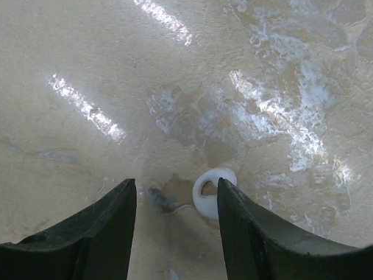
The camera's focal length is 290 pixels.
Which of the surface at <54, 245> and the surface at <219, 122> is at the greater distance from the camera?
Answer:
The surface at <219, 122>.
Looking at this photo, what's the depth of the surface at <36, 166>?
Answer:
17.3 centimeters.
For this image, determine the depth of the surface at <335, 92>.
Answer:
15.2 centimeters.
